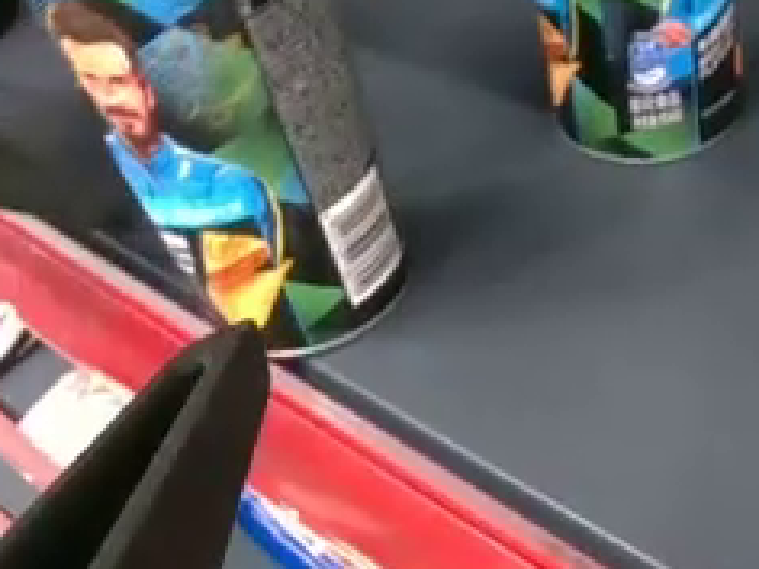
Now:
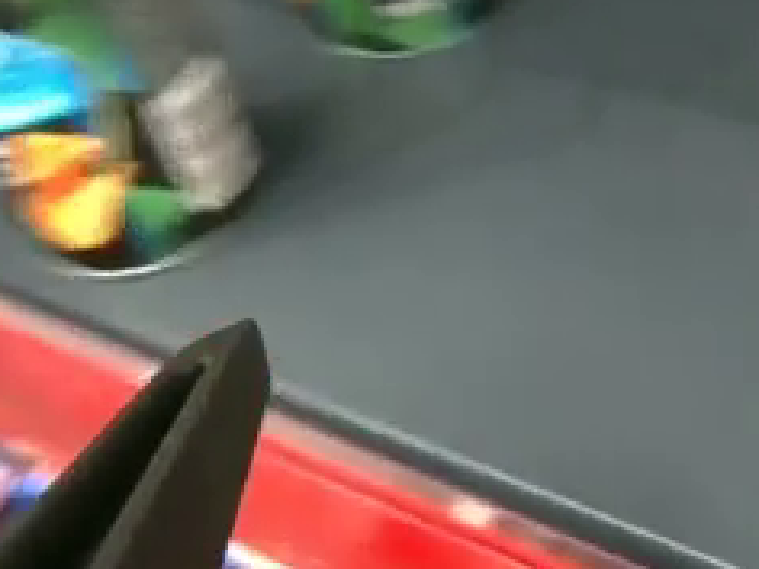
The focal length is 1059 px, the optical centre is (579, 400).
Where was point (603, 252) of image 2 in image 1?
out of view
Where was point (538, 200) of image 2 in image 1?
[744, 311]
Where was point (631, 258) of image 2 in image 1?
out of view
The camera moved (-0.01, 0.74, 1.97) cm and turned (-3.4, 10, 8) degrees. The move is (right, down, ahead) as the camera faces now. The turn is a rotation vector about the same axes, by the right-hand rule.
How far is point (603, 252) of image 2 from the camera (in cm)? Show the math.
Match in image 1: out of view, so can't triangulate
Depth ~ 26.5 cm
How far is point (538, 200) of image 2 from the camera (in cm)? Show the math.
Match in image 1: (744, 311)
Lens distortion: small
Without the rotation = (744, 311) rotated by (3.4, -10, -8) degrees = (541, 239)
Disparity in y = 239 - 200 = 39 px
Pixels from centre = 239 - 400 = -161 px
Depth = (focal length * move down - pixels from centre * move ahead) / disparity = (1059 * 0.74 - (-161) * 1.97) / 39 = (783.66 - (-317.17)) / 39 = 1100.83 / 39 = 28.2 cm
